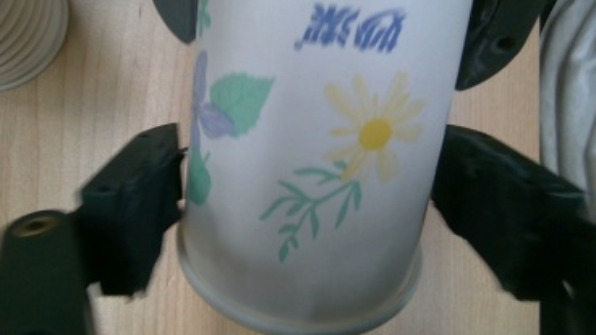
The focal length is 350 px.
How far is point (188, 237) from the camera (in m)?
0.067
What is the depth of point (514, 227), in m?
0.062
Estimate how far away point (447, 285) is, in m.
0.169
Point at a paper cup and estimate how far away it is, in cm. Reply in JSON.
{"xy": [332, 23], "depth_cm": 4.8}
